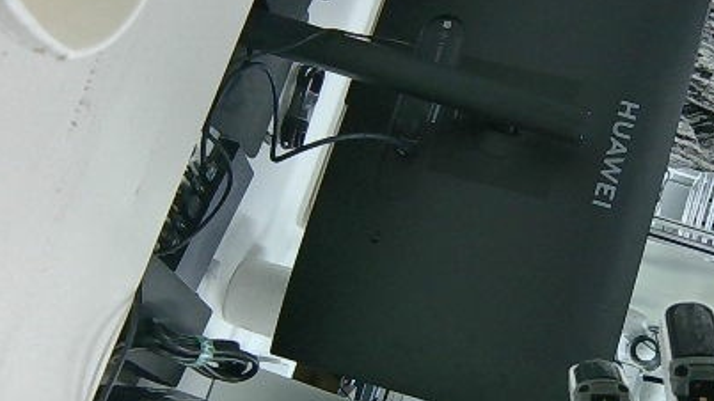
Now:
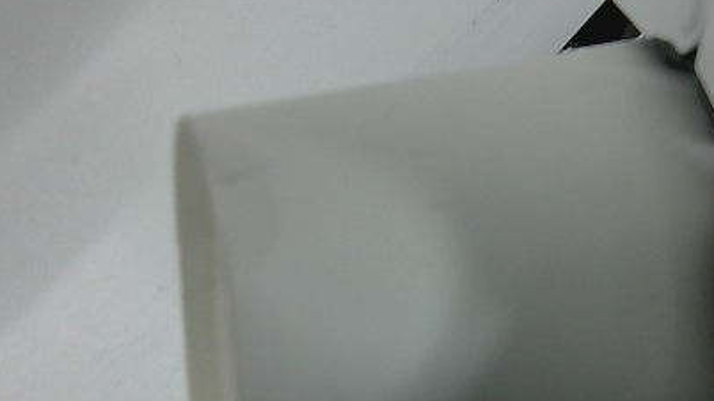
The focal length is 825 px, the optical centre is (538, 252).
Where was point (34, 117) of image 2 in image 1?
out of view
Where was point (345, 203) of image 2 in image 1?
out of view
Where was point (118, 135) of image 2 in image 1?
out of view
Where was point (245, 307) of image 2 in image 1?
out of view
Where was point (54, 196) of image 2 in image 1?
out of view
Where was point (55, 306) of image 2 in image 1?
out of view
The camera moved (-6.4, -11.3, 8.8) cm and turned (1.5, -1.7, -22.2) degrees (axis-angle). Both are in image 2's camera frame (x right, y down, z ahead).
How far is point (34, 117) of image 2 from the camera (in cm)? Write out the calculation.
In image 1: out of view, so can't triangulate
Depth by eye ≈ 24.8 cm
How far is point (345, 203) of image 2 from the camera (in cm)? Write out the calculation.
In image 1: out of view, so can't triangulate
Depth by eye ≈ 10.7 cm
